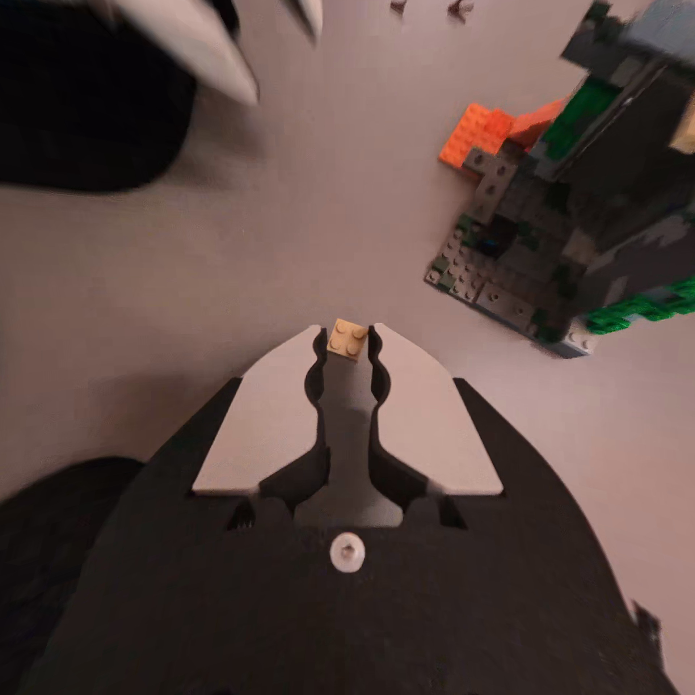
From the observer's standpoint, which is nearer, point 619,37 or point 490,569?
point 490,569

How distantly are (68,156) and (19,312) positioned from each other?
0.314 ft

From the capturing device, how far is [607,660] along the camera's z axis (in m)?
0.039

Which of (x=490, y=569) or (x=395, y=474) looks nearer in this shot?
(x=490, y=569)

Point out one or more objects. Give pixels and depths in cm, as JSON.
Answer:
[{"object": "orange plate", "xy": [477, 131], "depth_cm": 19.4}]

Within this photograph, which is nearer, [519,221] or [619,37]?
[619,37]

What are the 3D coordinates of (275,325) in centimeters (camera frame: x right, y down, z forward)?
(-4.3, -1.3, 17.4)

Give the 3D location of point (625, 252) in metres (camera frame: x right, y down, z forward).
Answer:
(0.143, -0.049, 0.150)

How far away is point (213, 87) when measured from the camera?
20.2 centimetres

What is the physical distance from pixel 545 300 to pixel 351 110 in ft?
0.587

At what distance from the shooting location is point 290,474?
6.7 centimetres

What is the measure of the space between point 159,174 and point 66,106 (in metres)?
0.059

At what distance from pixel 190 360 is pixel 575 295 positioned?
0.229 meters

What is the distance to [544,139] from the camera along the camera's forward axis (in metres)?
0.165

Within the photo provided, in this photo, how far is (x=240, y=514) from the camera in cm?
6.0

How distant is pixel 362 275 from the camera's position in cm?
18.0

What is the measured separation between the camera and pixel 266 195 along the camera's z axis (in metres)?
0.189

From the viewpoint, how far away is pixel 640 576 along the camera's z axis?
0.504 ft
